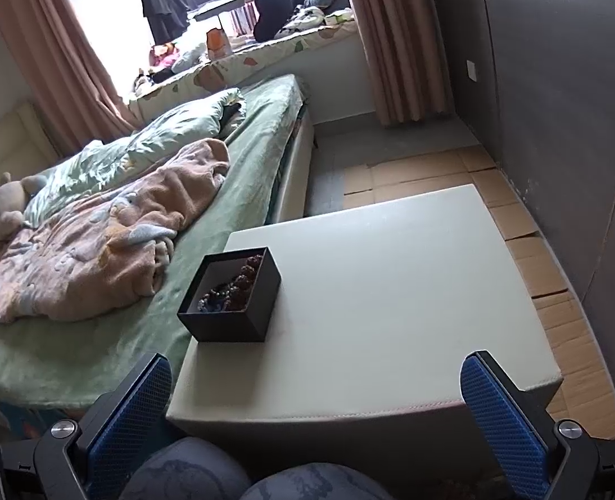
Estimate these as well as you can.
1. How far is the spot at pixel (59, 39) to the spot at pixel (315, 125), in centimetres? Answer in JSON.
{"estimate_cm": 176.2}
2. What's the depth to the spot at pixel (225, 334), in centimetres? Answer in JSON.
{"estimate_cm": 41.8}
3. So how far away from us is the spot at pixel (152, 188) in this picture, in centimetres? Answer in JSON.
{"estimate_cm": 72.8}
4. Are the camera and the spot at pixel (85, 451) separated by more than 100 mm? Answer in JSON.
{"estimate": false}
